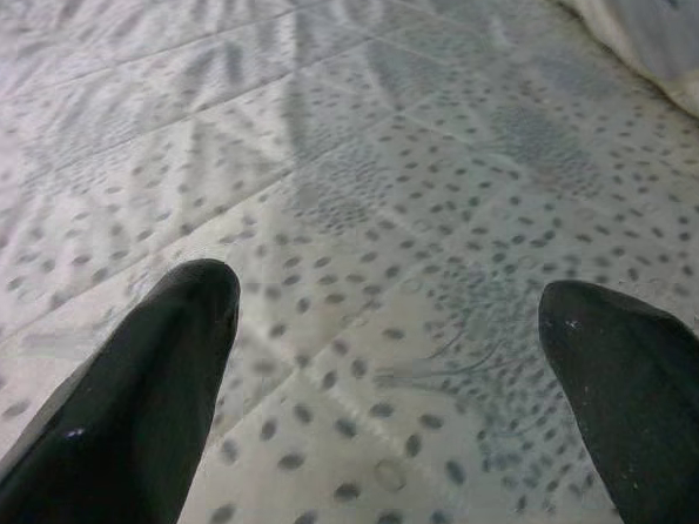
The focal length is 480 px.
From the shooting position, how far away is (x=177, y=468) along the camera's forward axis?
74 millimetres

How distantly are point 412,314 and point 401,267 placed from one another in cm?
3.0

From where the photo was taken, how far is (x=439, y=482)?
167 mm

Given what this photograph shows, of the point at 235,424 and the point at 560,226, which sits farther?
the point at 560,226

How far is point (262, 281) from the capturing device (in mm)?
230

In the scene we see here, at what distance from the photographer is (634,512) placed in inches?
2.78

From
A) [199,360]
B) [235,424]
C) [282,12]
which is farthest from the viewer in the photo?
[282,12]

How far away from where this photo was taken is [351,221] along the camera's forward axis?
261 millimetres

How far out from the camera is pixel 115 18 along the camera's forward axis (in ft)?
1.48

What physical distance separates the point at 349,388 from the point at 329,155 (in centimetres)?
16.4

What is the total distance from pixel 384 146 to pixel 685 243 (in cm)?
18.6

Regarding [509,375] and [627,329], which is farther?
[509,375]

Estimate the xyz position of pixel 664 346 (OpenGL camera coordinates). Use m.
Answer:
(0.046, -0.012, -0.068)

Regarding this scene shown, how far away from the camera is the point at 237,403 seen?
187 mm

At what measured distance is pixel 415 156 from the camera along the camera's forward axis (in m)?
0.31

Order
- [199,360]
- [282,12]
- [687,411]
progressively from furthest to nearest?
[282,12], [199,360], [687,411]

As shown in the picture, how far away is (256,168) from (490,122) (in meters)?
0.17

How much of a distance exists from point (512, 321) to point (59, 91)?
0.35 metres

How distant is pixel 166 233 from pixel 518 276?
183 mm

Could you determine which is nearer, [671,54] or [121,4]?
[671,54]

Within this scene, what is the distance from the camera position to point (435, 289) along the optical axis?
22.9 cm

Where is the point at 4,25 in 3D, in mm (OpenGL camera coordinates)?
(-307, 211, -434)

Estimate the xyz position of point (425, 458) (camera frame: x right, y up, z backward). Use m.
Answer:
(0.028, -0.072, -0.173)
